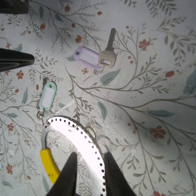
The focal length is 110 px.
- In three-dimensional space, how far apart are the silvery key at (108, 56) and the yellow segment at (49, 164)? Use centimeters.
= 18.3
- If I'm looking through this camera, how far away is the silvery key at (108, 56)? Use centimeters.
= 15.5
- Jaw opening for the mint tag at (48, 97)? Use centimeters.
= 2.4
